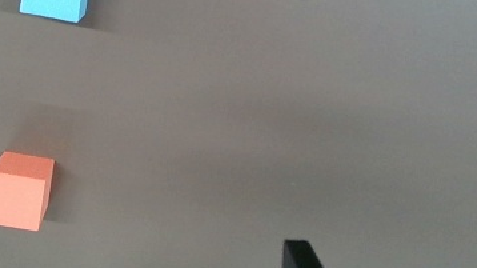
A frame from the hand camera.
Measured at the fingertips, my distance to the orange block is 42.5cm.
